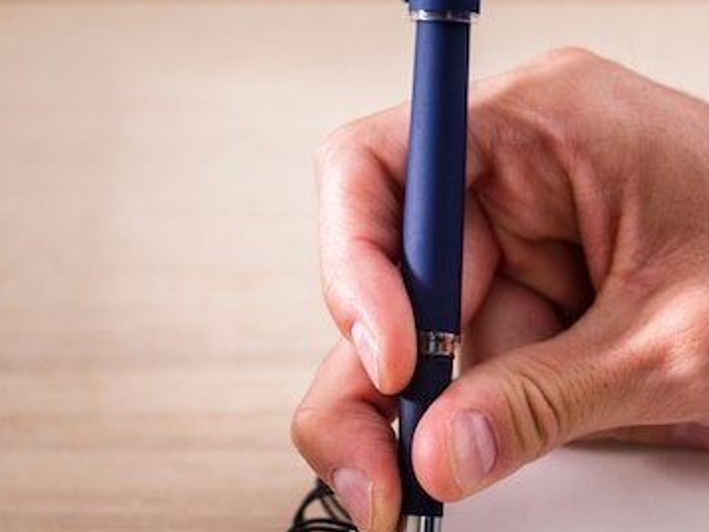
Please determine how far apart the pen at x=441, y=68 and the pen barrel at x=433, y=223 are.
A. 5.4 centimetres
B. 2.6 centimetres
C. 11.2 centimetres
B
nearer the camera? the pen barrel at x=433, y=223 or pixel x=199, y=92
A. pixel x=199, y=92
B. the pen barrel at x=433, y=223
B
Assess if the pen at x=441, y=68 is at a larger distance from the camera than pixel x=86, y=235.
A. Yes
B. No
B
